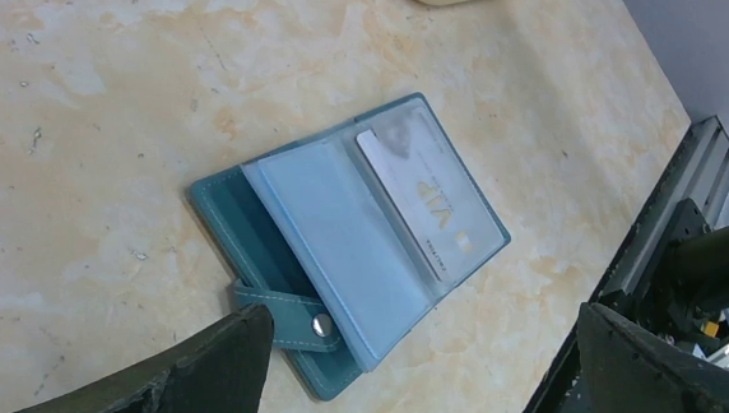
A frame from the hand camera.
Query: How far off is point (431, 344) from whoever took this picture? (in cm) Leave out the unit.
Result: 27
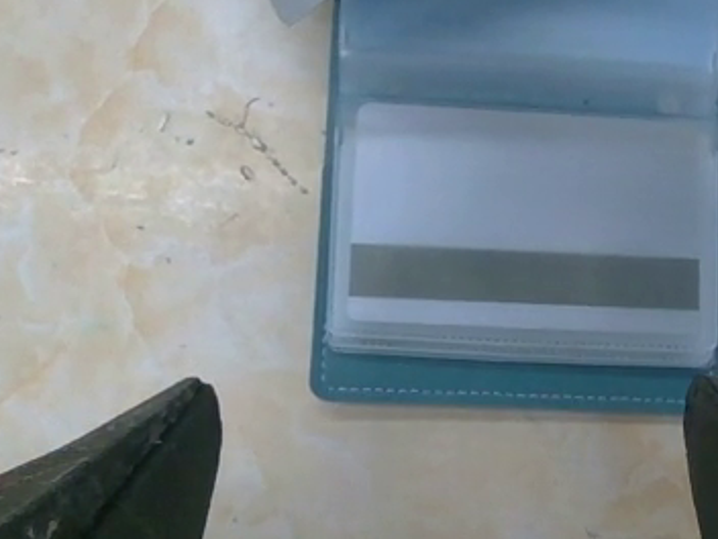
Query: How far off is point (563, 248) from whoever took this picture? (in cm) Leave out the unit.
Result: 21
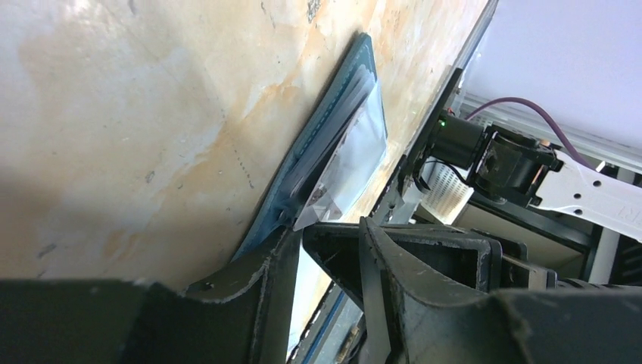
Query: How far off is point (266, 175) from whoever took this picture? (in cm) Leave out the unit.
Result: 12
